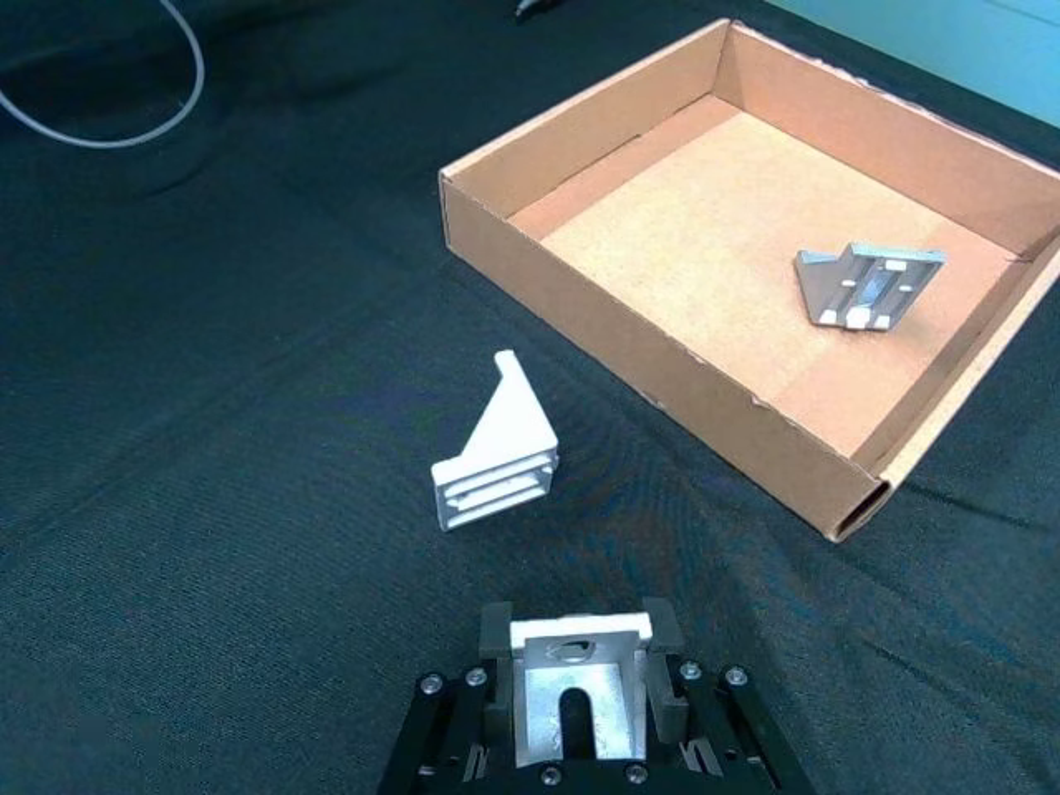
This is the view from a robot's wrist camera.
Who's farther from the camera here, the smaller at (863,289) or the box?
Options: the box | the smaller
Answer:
the box
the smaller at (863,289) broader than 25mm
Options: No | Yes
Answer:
Yes
